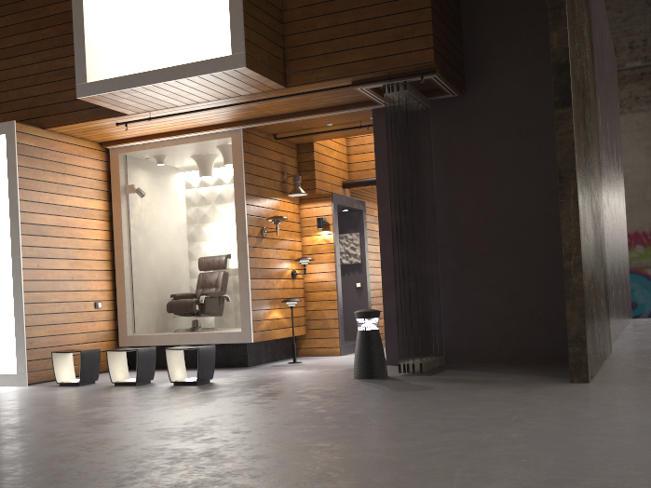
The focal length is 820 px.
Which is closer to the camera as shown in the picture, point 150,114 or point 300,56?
point 300,56

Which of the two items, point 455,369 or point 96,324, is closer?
point 455,369

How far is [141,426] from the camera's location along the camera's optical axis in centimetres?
569

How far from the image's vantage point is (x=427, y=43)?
324 inches

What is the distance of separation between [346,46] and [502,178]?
230 cm

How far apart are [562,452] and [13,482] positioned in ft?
8.93

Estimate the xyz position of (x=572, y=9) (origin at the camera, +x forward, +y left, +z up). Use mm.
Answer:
(7681, -2229, 2115)

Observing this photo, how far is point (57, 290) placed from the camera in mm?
9950

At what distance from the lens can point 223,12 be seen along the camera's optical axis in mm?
9995

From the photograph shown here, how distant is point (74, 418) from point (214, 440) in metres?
1.85

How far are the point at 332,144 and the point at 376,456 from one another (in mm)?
8761

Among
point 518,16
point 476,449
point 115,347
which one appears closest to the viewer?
point 476,449

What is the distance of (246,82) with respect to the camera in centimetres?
845

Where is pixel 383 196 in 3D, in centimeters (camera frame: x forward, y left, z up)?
(980, -68, 56)

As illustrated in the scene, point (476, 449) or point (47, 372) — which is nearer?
point (476, 449)

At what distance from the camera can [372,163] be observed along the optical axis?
1304 centimetres

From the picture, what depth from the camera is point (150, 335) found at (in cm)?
1077

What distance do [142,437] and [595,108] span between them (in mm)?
7058

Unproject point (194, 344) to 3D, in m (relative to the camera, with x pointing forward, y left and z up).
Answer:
(10.52, 1.69, -1.29)

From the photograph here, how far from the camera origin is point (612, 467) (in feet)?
12.2

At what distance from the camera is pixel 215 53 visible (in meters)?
10.0

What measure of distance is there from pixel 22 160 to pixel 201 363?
11.1ft

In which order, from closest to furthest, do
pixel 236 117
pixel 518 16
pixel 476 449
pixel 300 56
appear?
pixel 476 449 < pixel 300 56 < pixel 518 16 < pixel 236 117
